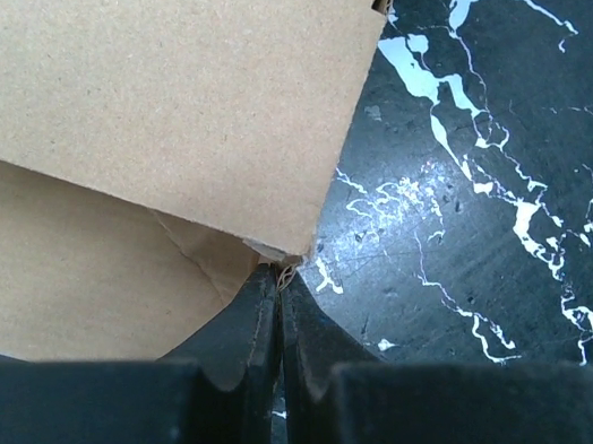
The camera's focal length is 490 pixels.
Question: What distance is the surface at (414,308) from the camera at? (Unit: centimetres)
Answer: 18.8 centimetres

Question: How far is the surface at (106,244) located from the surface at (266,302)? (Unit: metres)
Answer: 0.079 metres

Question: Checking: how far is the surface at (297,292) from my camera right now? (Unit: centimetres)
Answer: 12.0 centimetres

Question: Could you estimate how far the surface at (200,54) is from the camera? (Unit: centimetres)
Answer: 11.0 centimetres

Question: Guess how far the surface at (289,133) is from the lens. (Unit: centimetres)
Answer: 11.4 centimetres

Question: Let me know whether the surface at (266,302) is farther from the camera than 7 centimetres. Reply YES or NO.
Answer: YES

